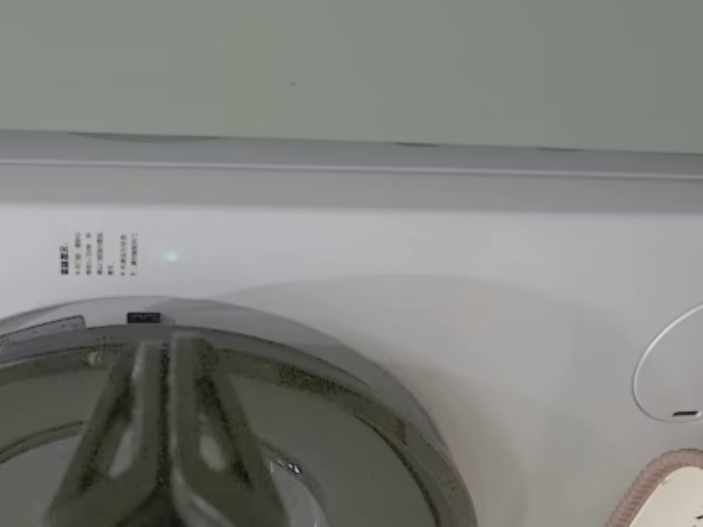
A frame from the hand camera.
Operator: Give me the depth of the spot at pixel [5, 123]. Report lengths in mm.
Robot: ~415 mm
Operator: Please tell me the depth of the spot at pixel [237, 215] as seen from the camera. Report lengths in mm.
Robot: ~474 mm
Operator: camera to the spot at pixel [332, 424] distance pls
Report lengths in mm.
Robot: ~538 mm
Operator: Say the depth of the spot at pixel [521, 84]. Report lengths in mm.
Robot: ~481 mm
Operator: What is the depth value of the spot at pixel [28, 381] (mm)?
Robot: ~481 mm
